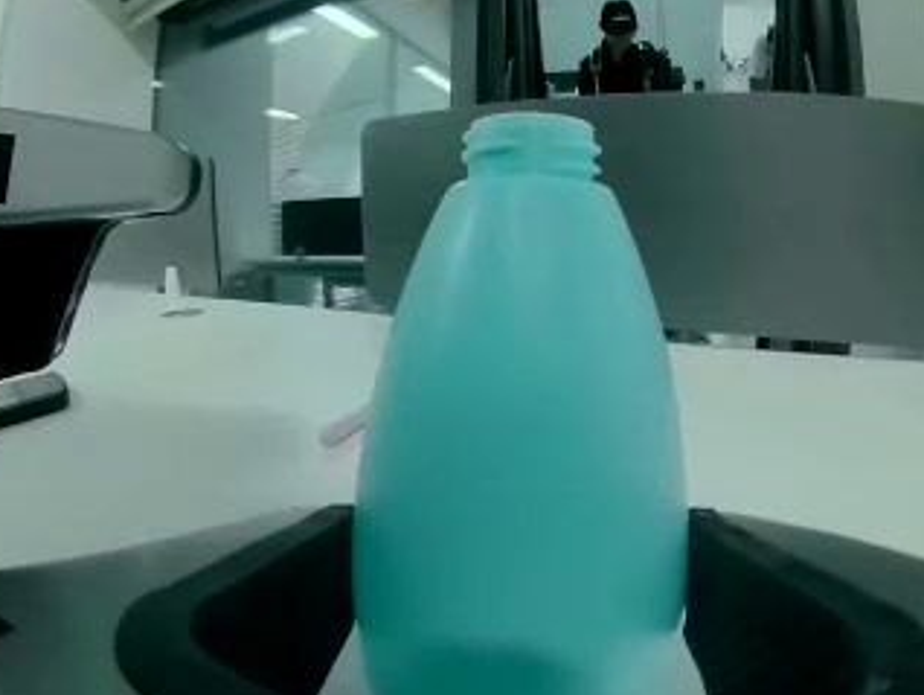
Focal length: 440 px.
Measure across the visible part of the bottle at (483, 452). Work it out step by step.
Actual size ≈ 5.8 cm
Edges: (364, 452), (681, 452)
Size in pixels = 681 - 364 = 317 px
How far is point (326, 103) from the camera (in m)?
1.40
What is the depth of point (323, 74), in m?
1.36
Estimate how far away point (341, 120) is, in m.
1.41
